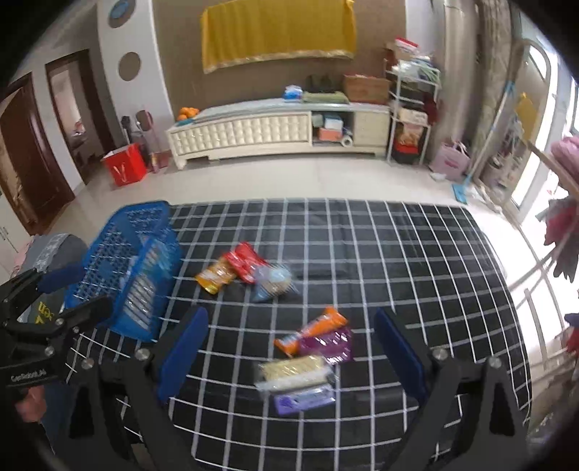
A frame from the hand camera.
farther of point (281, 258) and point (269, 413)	point (281, 258)
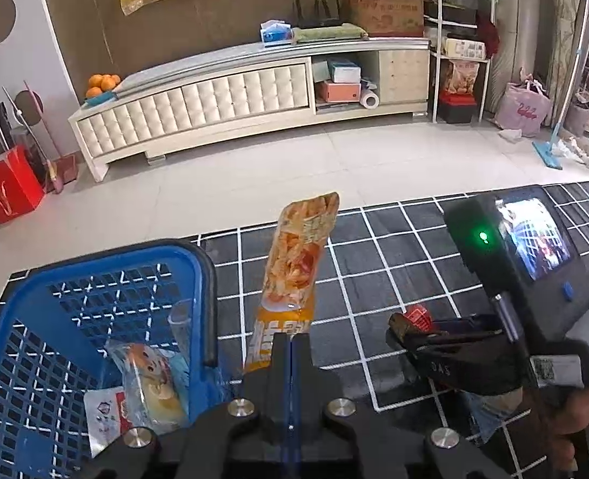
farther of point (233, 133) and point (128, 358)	point (233, 133)
